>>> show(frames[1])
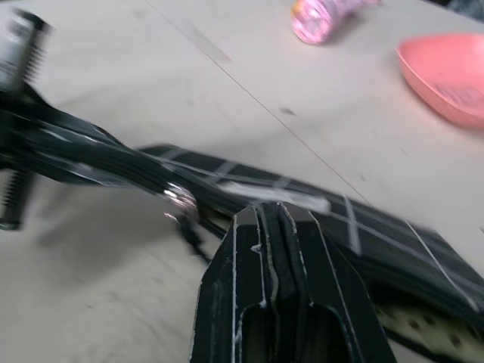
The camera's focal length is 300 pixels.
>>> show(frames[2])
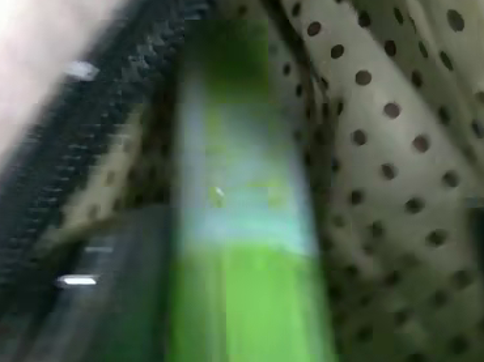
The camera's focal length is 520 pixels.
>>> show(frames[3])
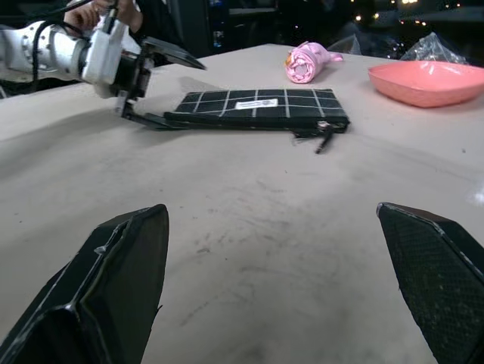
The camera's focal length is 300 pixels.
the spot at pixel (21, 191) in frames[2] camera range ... 7.0 cm
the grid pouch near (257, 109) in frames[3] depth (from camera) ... 37.1 cm
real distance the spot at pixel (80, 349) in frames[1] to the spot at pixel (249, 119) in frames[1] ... 22.2 cm
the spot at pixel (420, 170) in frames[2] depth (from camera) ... 10.6 cm
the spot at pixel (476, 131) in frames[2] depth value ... 9.2 cm
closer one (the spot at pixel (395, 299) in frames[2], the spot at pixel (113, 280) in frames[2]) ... the spot at pixel (113, 280) in frames[2]
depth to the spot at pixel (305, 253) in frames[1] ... 6.5 cm
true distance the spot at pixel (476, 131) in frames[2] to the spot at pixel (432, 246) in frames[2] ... 2.6 cm
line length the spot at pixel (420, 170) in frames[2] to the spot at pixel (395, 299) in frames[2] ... 2.8 cm
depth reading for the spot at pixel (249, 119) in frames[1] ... 28.9 cm
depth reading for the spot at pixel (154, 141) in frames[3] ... 35.5 cm
